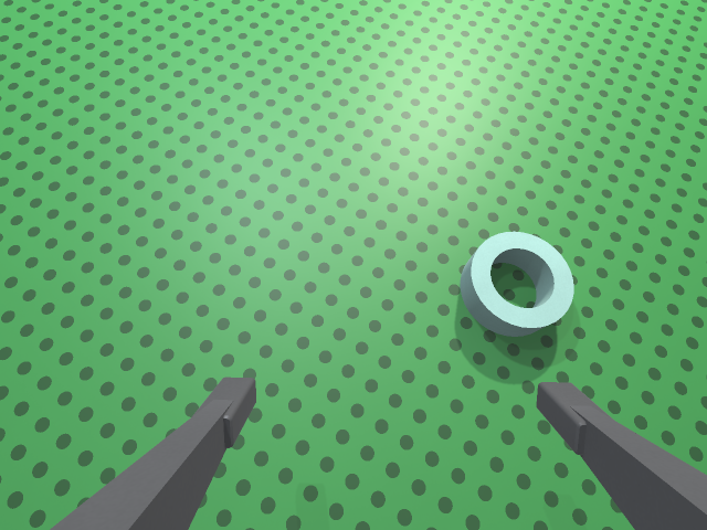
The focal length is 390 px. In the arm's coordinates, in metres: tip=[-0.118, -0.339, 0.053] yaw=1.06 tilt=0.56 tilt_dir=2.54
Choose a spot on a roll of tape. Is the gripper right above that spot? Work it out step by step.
Roll of tape: pixel (539, 271)
Going straight down, the gripper lands at: (373, 406)
Error right in the image ≈ 0.088 m
Error up in the image ≈ 0.069 m
Image right, in the arm's axes = (cos(yaw), sin(yaw)) = (cos(1.06), sin(1.06)) = (0.489, 0.872)
Image up, in the arm's axes = (-sin(yaw), cos(yaw)) = (-0.872, 0.489)
Move = error right · image right + error up · image up = 0.088 · (0.489, 0.872) + 0.069 · (-0.872, 0.489) = (-0.017, 0.110) m
Goal = tip + move = (-0.118, -0.339) + (-0.017, 0.110) = (-0.135, -0.229) m
Distance to move = √((-0.017)² + 0.110²) = 0.111 m
Lined up (within 0.02 m)? 0.111 ≥ 0.02, so no
